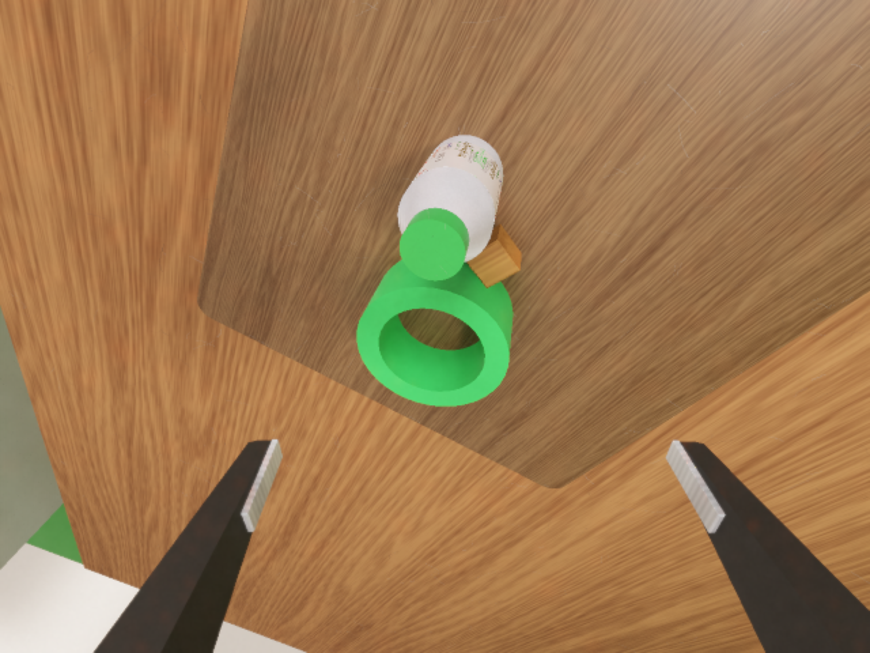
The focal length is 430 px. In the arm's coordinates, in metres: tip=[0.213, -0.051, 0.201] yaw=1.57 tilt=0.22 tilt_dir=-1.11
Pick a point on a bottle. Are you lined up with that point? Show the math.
Bottle: pixel (450, 207)
Where the gripper would land: (515, 176)
Gap right in the image ≈ -0.026 m
Gap up in the image ≈ 0.013 m (as if seen from straight overhead; perspective puts the point's pixel below the landing spot)
Image right, in the arm's axes = (cos(yaw), sin(yaw)) = (cos(1.57), sin(1.57)) = (0.001, 1.000)
Image up, in the arm's axes = (-sin(yaw), cos(yaw)) = (-1.000, 0.001)
Move = gap right × image right + gap up × image up = -0.026 × (0.001, 1.000) + 0.013 × (-1.000, 0.001) = (-0.013, -0.026) m
Target = tip + move = (0.213, -0.051) + (-0.013, -0.026) = (0.200, -0.077) m
Distance to move = √((-0.013)² + (-0.026)²) = 0.029 m
Lined up (within 0.02 m)? 0.029 ≥ 0.02, so no
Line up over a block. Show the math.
Block: pixel (496, 259)
Where the gripper would land: (515, 176)
Gap right in the image ≈ -0.006 m
Gap up in the image ≈ -0.043 m
Image right, in the arm's axes = (cos(yaw), sin(yaw)) = (cos(1.57), sin(1.57)) = (0.001, 1.000)
Image up, in the arm's axes = (-sin(yaw), cos(yaw)) = (-1.000, 0.001)
Move = gap right × image right + gap up × image up = -0.006 × (0.001, 1.000) + (-0.043) × (-1.000, 0.001) = (0.043, -0.006) m
Target = tip + move = (0.213, -0.051) + (0.043, -0.006) = (0.256, -0.057) m
Distance to move = √(0.043² + (-0.006)²) = 0.043 m
Lined up already (within 0.02 m)? 0.043 ≥ 0.02, so no
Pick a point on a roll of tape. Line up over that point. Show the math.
Roll of tape: pixel (428, 363)
Where the gripper would land: (515, 176)
Gap right in the image ≈ -0.051 m
Gap up in the image ≈ -0.147 m
Image right, in the arm's axes = (cos(yaw), sin(yaw)) = (cos(1.57), sin(1.57)) = (0.001, 1.000)
Image up, in the arm's axes = (-sin(yaw), cos(yaw)) = (-1.000, 0.001)
Move = gap right × image right + gap up × image up = -0.051 × (0.001, 1.000) + (-0.147) × (-1.000, 0.001) = (0.147, -0.051) m
Target = tip + move = (0.213, -0.051) + (0.147, -0.051) = (0.360, -0.102) m
Distance to move = √(0.147² + (-0.051)²) = 0.156 m
Lined up already (within 0.02 m)? 0.156 ≥ 0.02, so no
